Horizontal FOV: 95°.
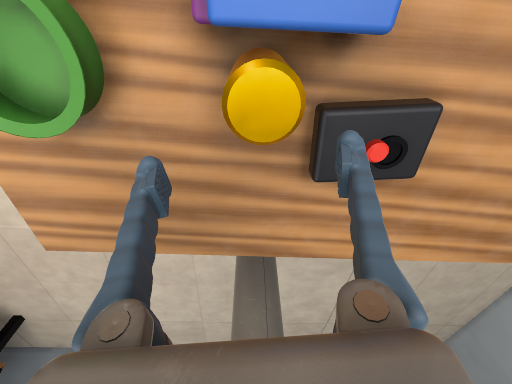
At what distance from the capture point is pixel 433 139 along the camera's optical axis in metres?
0.317

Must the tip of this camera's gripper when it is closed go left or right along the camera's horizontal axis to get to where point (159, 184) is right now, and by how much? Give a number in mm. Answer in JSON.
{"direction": "left", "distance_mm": 58}

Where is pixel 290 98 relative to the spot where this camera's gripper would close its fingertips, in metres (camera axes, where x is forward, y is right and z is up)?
(0.012, 0.032, 0.052)

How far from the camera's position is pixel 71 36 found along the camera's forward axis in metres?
0.219

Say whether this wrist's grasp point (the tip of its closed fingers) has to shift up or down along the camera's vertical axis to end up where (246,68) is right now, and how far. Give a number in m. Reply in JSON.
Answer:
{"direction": "up", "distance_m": 0.070}

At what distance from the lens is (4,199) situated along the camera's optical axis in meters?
1.329

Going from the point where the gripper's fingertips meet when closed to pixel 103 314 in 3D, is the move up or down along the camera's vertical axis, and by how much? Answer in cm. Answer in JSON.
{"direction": "down", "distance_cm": 6.1}

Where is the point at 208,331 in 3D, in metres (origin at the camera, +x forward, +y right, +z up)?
(2.325, -0.473, -1.388)

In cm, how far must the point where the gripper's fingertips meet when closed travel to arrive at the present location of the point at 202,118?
15.3

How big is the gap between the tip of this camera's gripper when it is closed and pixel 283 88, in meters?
0.064

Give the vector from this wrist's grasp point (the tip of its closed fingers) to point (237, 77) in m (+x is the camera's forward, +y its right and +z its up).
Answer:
(0.003, -0.009, 0.065)

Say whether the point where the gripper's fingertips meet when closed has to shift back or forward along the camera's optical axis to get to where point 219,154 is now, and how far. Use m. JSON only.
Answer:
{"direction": "forward", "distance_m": 0.150}

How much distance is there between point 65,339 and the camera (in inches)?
93.48

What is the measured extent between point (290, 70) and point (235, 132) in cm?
6.6

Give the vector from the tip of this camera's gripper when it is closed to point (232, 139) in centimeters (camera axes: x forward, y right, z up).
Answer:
(13.7, -2.7, 4.8)

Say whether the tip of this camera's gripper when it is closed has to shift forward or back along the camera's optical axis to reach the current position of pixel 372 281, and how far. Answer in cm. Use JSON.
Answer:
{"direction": "back", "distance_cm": 10.4}

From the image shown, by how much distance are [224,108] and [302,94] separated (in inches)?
2.53

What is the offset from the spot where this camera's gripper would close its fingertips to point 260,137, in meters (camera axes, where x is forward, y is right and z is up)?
(0.030, 0.009, 0.026)

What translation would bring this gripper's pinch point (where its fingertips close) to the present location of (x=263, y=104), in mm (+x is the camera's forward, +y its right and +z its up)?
(14, 11, 49)

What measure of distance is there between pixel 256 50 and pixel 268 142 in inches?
3.81
